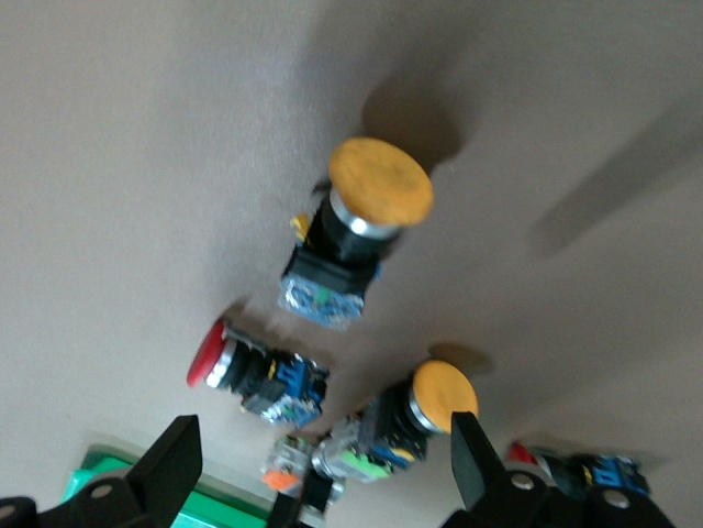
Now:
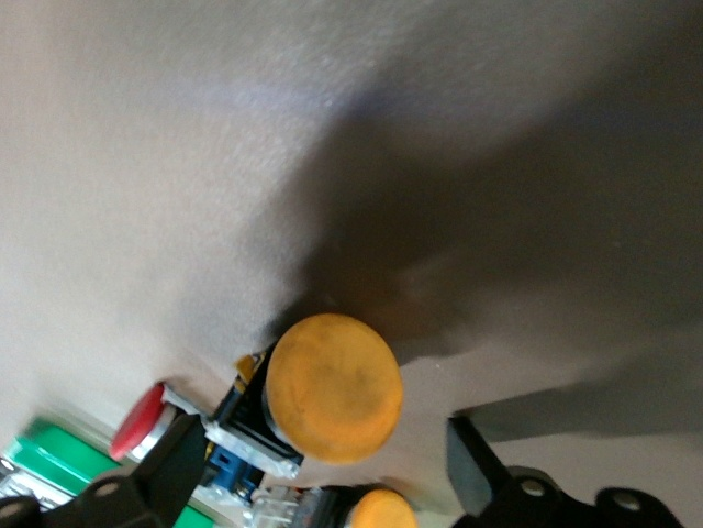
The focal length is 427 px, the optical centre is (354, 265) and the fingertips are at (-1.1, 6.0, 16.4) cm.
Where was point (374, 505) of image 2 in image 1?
[428, 370]
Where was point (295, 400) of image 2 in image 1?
[354, 176]
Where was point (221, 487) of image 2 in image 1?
[293, 398]
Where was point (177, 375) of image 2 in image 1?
[234, 302]
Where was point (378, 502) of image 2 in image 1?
[432, 368]
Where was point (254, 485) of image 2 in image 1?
[319, 397]
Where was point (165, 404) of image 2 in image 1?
[225, 339]
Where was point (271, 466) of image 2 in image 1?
[338, 311]
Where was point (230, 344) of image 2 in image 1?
[281, 231]
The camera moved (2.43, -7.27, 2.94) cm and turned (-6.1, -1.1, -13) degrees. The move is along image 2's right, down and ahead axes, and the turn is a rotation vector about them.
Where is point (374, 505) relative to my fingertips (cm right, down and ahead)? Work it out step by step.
Same point in image 1: (428, 370)
Lens distortion: small
Corrected for the turn = (428, 370) rotated by (6.1, 1.1, 13) degrees = (415, 338)
Disparity in y = 338 − 505 = -167 px
Pixels from centre = 338 − 265 = 73 px
Depth = (focal length × move down − pixels from centre × move ahead) ÷ disparity = (427 × (-7.27) − 73 × 2.94) ÷ (-167) = (-3104.29 − 214.62) ÷ (-167) = -3318.91 ÷ (-167) = 19.9 cm
Right of the camera = (x − centre x) × depth ÷ focal length = (374 − 354) × 19.9 ÷ 427 = 0.9 cm
Down from the camera = (y − centre y) × depth ÷ focal length = (505 − 265) × 19.9 ÷ 427 = 11.2 cm
From the fingertips = (right, down, depth) − fingertips = (0.9, 11.2, 19.9) − (-1.1, 6.0, 16.4) = (2.0, 5.2, 3.5) cm
Between the fingers? no
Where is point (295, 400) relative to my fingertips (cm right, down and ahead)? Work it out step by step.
Same point in image 1: (354, 176)
Lens distortion: small
Corrected for the turn = (354, 176) rotated by (6.1, 1.1, 13) degrees = (388, 131)
Disparity in y = 131 − 400 = -269 px
Pixels from centre = 131 − 265 = -134 px
Depth = (focal length × move down − pixels from centre × move ahead) ÷ disparity = (427 × (-7.27) − (-134) × 2.94) ÷ (-269) = (-3104.29 − (-393.96)) ÷ (-269) = -2710.33 ÷ (-269) = 10.1 cm
Right of the camera = (x − centre x) × depth ÷ focal length = (295 − 354) × 10.1 ÷ 427 = -1.4 cm
Down from the camera = (y − centre y) × depth ÷ focal length = (400 − 265) × 10.1 ÷ 427 = 3.2 cm
From the fingertips = (right, down, depth) − fingertips = (-1.4, 3.2, 10.1) − (-1.1, 6.0, 16.4) = (-0.3, -2.8, -6.3) cm
Between the fingers? no
